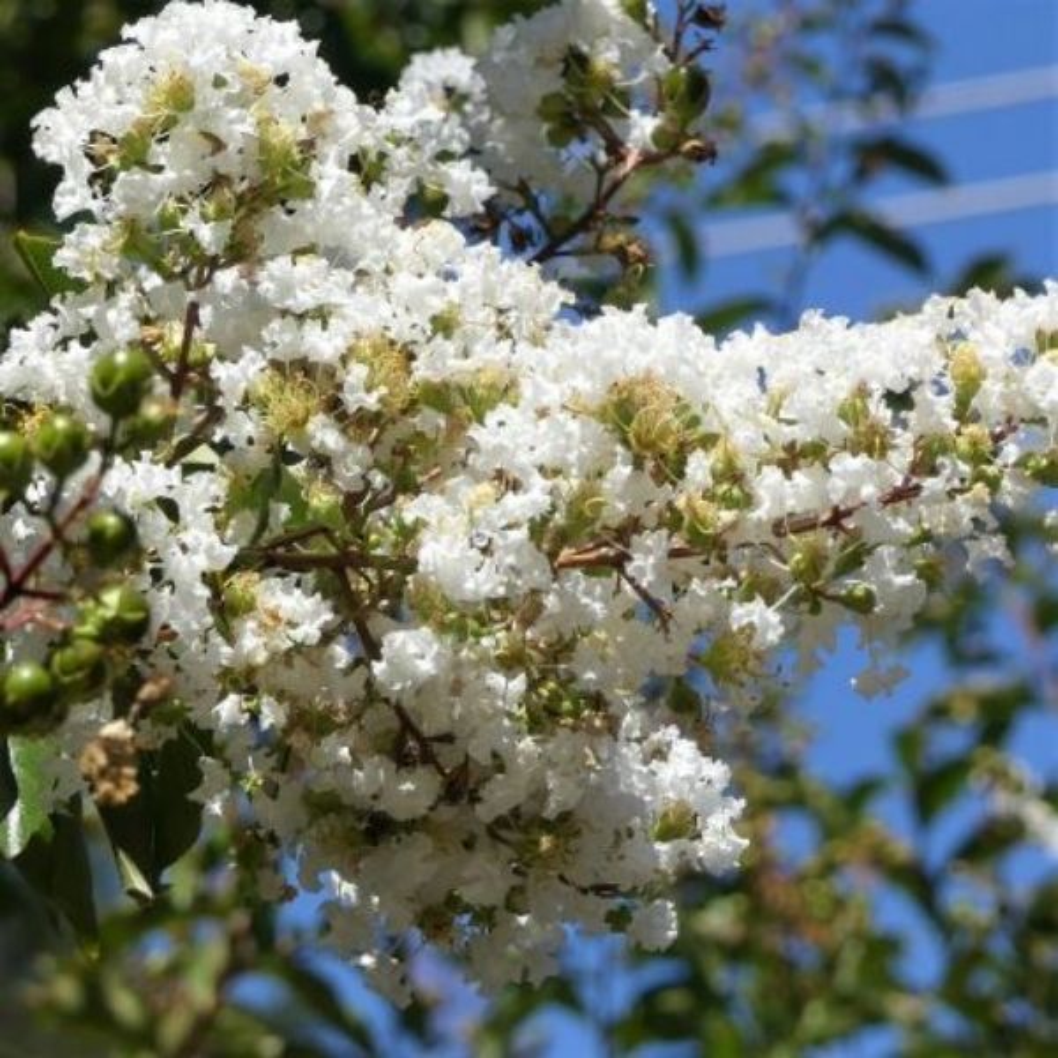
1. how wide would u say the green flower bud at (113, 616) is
0.3 in.
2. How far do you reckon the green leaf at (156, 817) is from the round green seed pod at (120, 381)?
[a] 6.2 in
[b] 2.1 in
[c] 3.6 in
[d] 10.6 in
c
